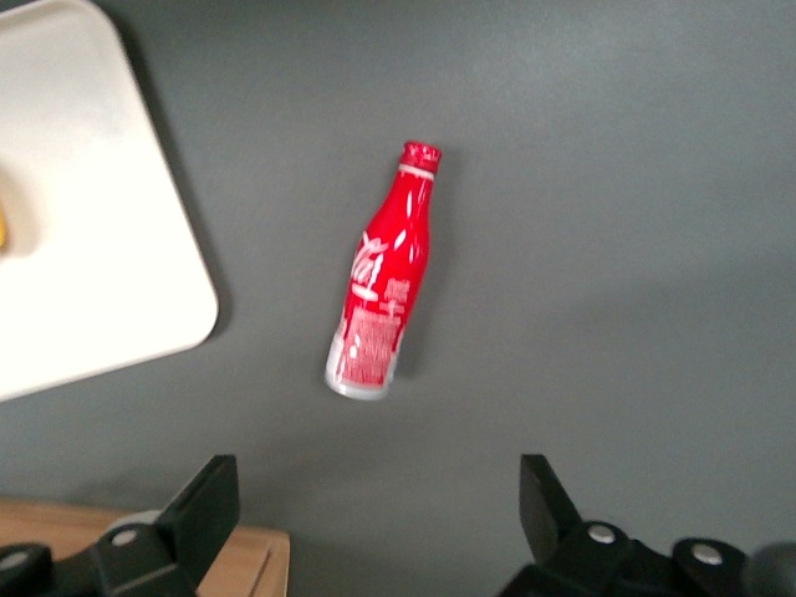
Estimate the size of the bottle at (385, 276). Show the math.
True span: about 18.7 cm
Edge pixels: (349, 395), (426, 144)
Apparent span = sqrt((426 - 349)^2 + (395 - 144)^2) = 263 px
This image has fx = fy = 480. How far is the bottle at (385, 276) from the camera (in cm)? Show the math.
Depth = focal length * true span / apparent span = 480 * 18.7 / 263 = 34.1 cm
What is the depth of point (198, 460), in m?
0.42
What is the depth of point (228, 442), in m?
0.41
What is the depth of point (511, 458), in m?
0.41
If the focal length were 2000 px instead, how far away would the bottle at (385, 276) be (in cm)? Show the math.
Depth = focal length * true span / apparent span = 2000 * 18.7 / 263 = 142.2 cm
